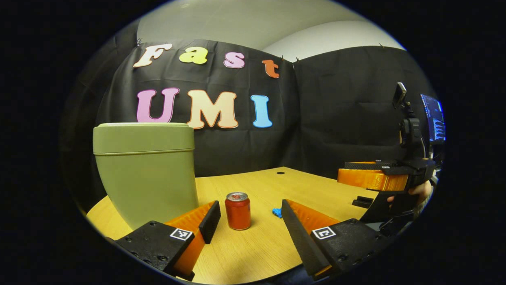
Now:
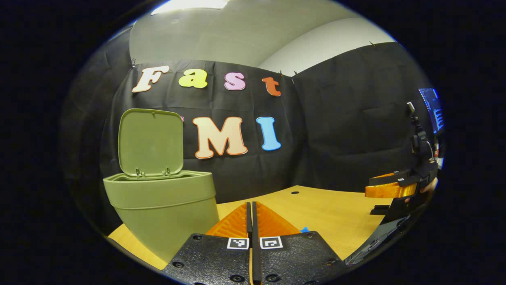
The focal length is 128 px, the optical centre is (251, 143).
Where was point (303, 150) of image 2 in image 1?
[294, 132]
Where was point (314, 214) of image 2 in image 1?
[294, 193]
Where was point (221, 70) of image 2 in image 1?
[223, 49]
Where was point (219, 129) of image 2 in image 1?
[213, 102]
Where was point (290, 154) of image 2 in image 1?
[280, 134]
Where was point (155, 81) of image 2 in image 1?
[157, 57]
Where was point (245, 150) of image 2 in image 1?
[235, 124]
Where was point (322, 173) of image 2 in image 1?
[310, 158]
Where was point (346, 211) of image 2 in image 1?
[328, 194]
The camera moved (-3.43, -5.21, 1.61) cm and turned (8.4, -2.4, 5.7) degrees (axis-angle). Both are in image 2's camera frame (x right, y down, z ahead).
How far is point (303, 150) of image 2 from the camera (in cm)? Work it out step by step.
In image 1: (294, 132)
Lens distortion: small
Corrected for the turn = (294, 132) rotated by (-8.4, 2.4, -5.7) degrees = (299, 146)
Disparity in x = 299 - 303 = -4 px, too small to triangulate
Estimated depth ~ 101.2 cm
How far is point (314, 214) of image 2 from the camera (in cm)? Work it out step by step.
In image 1: (294, 193)
Lens distortion: too large to triangulate
Estimated depth ~ 39.6 cm
